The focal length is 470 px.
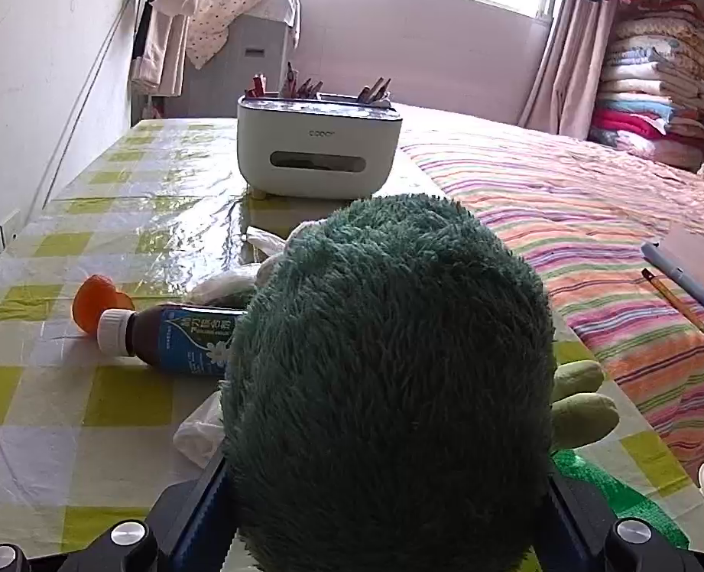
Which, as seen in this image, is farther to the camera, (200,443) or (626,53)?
(626,53)

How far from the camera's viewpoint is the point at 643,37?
216.9 centimetres

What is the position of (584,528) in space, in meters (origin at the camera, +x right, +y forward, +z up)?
(0.041, 0.069, -0.043)

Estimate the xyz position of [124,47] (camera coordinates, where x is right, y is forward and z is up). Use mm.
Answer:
(-764, 1302, 808)

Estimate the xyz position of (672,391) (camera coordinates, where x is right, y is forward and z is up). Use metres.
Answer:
(0.314, 0.377, -0.099)

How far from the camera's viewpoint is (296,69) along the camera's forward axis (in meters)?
2.506

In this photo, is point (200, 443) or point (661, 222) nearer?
point (200, 443)

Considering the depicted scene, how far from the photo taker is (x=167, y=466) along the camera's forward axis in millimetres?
223

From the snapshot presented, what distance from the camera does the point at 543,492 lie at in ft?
0.266

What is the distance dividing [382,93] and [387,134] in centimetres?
11.3

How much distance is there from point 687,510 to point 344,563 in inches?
10.65

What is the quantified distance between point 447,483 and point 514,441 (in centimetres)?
1.4

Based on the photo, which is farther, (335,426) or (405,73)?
(405,73)

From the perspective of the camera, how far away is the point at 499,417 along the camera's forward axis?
0.254 feet

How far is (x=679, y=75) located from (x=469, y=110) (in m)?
1.353

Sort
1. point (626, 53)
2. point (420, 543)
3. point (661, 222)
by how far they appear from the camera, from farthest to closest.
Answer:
1. point (626, 53)
2. point (661, 222)
3. point (420, 543)

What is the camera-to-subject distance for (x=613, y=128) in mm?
2441

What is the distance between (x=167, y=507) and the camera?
0.079 metres

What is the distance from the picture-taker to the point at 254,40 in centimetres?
188.9

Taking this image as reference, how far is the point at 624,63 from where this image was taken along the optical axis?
7.583 ft

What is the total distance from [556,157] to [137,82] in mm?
1401

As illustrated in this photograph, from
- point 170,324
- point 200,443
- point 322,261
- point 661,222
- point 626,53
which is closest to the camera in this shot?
point 322,261
